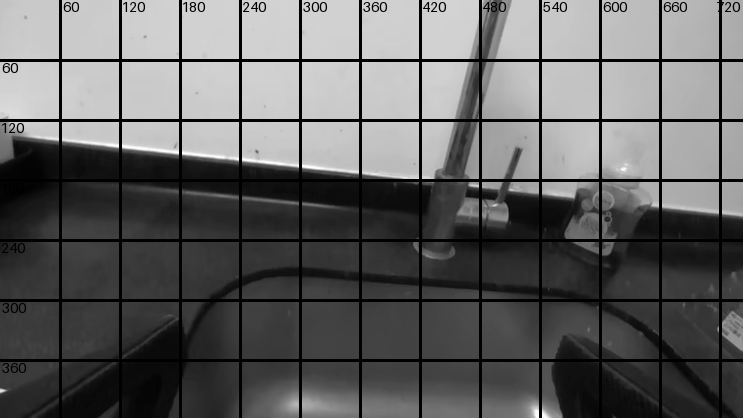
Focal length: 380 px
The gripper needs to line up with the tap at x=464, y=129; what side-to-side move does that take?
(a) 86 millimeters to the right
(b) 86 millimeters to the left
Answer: a
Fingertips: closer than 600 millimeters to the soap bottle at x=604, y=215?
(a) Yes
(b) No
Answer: a
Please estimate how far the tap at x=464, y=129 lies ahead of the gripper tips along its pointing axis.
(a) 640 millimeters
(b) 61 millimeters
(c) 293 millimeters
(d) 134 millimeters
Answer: c
